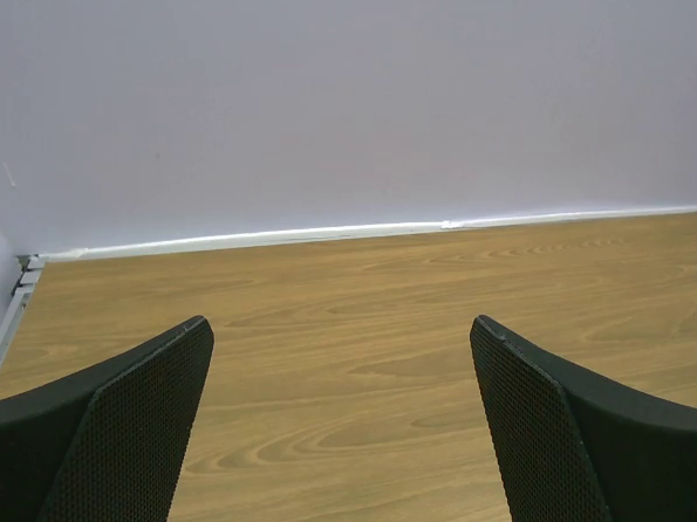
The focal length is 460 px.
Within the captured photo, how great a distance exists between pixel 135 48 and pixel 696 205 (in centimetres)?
94.0

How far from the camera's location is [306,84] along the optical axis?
22.04 inches

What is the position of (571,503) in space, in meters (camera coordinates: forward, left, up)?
(0.080, -0.040, -0.044)

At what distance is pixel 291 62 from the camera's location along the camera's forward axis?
54.0cm

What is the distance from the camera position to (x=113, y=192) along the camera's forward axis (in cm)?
60.2

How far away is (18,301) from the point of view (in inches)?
22.24

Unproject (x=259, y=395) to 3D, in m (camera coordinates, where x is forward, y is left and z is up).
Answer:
(0.469, 0.091, -0.138)

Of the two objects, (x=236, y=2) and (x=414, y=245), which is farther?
(x=414, y=245)

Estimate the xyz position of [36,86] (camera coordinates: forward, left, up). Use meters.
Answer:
(0.507, 0.341, 0.191)

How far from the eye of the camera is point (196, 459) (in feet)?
1.357

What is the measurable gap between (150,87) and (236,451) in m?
0.409

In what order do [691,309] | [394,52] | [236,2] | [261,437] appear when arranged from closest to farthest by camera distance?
[261,437], [236,2], [394,52], [691,309]

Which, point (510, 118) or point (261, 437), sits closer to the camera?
point (261, 437)

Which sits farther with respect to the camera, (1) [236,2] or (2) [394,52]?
(2) [394,52]

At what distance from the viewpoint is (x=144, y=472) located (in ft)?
0.343

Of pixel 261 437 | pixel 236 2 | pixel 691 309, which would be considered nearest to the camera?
pixel 261 437

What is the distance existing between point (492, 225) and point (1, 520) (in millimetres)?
729

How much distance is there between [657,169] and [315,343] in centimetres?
65.3

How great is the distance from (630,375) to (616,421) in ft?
1.773

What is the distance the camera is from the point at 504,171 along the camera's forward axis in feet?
2.293

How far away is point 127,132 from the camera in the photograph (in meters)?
0.557

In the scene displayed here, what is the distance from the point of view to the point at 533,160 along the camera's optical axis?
696 millimetres

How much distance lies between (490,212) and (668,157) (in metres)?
0.311
